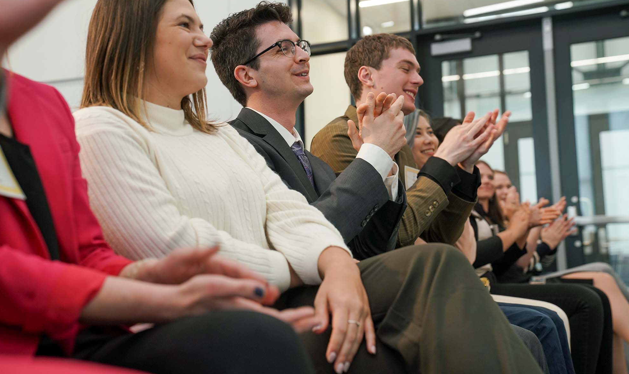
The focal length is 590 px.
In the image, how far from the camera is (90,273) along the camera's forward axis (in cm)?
76

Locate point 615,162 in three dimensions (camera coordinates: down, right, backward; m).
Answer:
(-0.19, 2.34, -4.61)

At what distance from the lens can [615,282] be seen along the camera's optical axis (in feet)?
11.4

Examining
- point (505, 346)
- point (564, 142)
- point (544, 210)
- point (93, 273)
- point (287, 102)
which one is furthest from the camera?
point (564, 142)

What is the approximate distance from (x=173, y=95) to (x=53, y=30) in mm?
4643

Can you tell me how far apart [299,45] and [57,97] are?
4.47 ft

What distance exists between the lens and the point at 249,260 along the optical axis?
3.73ft

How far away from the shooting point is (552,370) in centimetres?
203

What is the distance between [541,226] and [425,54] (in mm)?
1919

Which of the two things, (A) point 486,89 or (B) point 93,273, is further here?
(A) point 486,89

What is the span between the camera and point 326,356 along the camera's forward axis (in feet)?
3.44

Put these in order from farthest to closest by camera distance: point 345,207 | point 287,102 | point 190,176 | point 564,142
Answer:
point 564,142
point 287,102
point 345,207
point 190,176

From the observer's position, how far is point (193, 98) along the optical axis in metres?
1.50

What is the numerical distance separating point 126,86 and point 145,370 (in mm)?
725

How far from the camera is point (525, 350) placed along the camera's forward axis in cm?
103

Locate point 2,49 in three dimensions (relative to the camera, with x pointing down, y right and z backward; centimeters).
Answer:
(-14, -31, -58)

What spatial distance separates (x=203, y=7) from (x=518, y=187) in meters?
3.03

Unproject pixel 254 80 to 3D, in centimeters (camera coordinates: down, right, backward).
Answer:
(-41, -23, -226)

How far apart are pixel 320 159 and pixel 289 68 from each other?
0.38 m

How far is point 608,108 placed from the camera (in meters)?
4.66

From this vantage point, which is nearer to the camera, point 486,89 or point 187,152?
point 187,152

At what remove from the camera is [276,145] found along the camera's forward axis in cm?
184

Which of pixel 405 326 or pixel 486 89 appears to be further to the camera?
pixel 486 89
